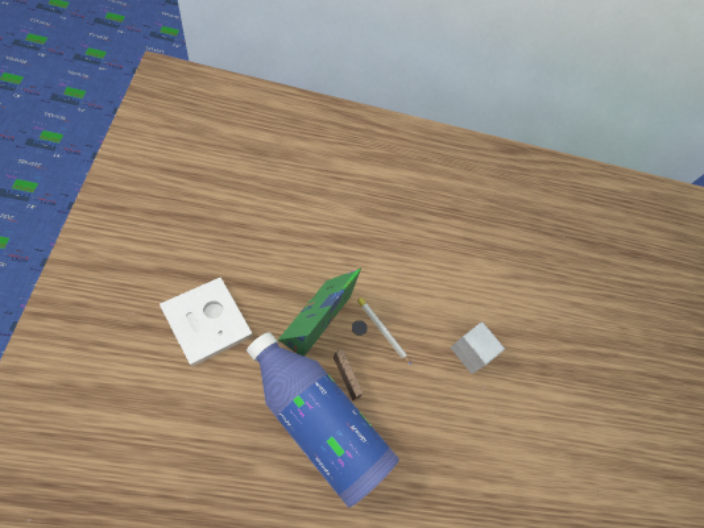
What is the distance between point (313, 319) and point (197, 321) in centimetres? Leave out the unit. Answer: 13.1
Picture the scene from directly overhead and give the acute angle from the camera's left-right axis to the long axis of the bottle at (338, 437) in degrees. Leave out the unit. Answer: 49
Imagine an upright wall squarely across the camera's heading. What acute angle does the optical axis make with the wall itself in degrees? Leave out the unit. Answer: 28
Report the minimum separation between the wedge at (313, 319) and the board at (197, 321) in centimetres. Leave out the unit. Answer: 2.7
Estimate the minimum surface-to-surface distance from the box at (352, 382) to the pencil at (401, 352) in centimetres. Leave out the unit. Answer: 5.5
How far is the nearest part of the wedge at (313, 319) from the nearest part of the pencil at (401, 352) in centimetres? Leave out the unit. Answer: 0.9
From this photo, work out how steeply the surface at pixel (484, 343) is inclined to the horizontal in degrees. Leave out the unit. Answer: 0
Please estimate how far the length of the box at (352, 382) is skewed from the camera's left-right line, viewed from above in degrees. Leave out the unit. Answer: 65
